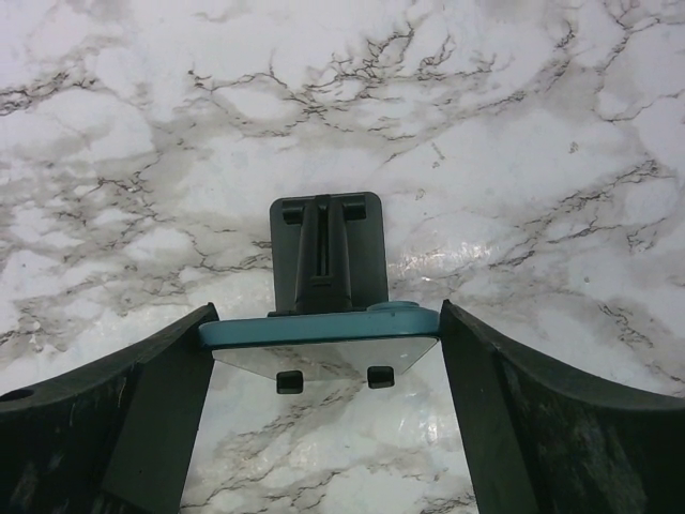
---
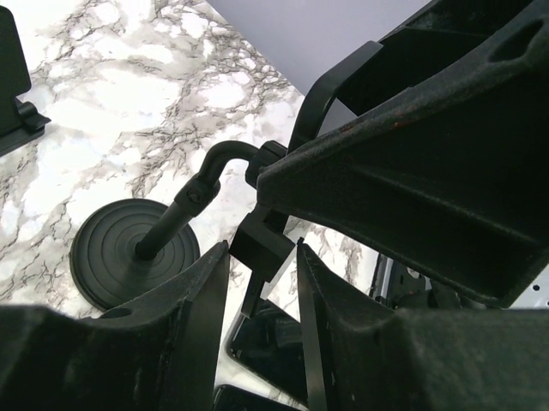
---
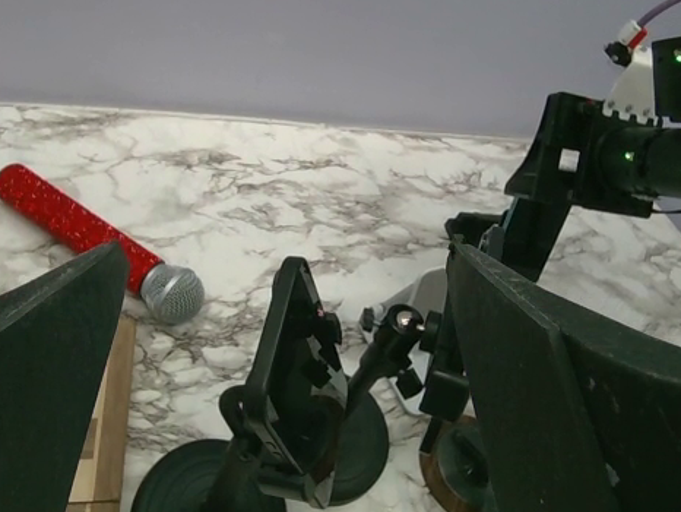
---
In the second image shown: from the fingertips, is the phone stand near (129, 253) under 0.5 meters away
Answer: Yes
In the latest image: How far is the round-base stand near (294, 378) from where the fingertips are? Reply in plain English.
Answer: The round-base stand near (294, 378) is located 0.118 meters from the end effector's fingertips.
